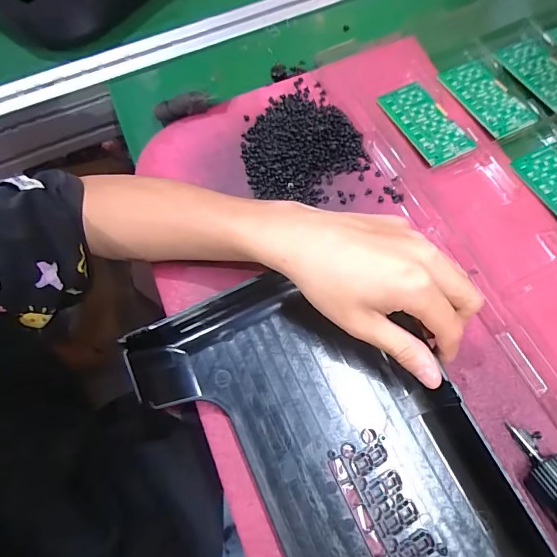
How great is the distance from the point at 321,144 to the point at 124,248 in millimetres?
194

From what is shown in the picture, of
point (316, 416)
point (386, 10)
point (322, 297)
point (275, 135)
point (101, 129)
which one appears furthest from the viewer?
point (101, 129)

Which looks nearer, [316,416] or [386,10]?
[316,416]

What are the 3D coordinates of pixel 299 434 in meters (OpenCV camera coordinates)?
(0.015, 0.109, 0.292)

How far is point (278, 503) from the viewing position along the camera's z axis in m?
0.277

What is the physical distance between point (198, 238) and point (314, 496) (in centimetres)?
19.1

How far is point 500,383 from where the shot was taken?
0.998 ft

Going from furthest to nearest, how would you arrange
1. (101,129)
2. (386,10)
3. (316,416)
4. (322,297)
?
1. (101,129)
2. (386,10)
3. (316,416)
4. (322,297)

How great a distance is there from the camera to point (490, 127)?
371 millimetres

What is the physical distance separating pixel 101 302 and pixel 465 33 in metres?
0.811

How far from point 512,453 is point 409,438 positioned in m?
0.075

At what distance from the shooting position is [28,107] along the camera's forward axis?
432 mm

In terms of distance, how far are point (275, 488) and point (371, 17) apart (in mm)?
464

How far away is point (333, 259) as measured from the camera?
24.1 cm

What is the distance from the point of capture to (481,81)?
392 mm

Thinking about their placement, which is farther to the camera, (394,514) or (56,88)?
(56,88)

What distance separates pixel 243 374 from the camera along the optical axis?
30.8 cm

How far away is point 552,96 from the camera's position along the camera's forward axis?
15.06 inches

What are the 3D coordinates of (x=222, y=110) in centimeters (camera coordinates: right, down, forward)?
(-5.5, -16.6, 39.7)

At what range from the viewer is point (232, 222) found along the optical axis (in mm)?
266

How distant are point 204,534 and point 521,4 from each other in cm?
67.4

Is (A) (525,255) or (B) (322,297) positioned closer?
(B) (322,297)

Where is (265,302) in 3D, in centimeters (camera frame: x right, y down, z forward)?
(-1.0, 1.8, 31.4)
